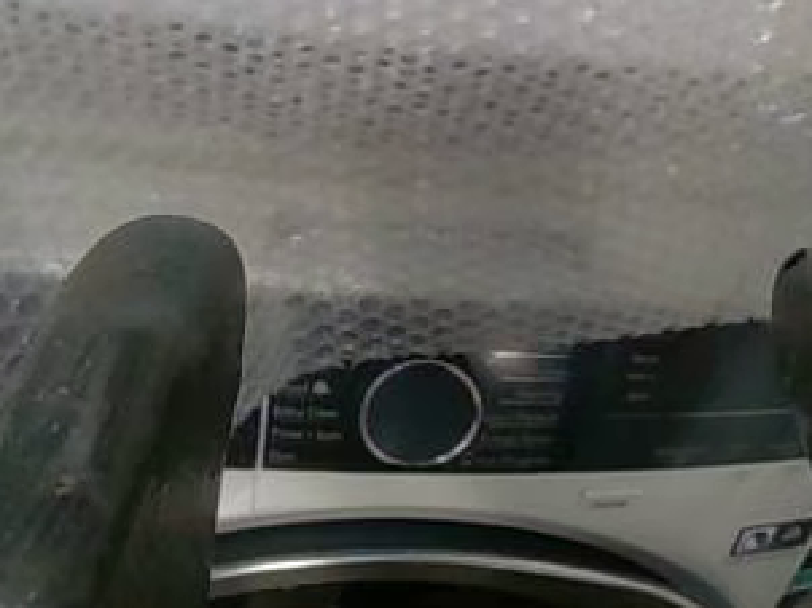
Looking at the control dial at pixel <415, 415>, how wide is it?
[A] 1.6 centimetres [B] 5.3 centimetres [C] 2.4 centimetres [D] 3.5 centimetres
B
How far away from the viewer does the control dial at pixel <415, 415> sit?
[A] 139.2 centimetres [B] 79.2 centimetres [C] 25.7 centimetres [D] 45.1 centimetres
D
